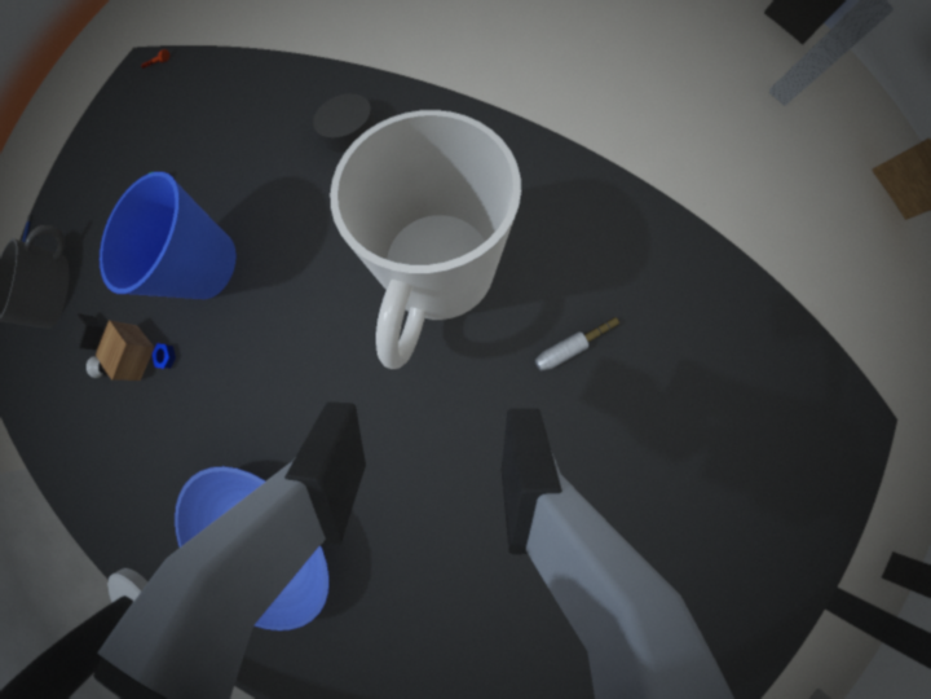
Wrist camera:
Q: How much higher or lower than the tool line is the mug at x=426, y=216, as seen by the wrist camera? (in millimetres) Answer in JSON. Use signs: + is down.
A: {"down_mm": -54}
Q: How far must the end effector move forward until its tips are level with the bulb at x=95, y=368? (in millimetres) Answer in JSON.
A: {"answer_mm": 98}
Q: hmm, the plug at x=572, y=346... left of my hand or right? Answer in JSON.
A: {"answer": "right"}
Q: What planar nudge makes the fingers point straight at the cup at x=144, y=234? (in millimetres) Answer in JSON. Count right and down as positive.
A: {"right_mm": -231, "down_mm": -70}
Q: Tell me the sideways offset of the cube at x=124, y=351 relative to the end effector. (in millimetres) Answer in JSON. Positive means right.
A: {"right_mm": -264}
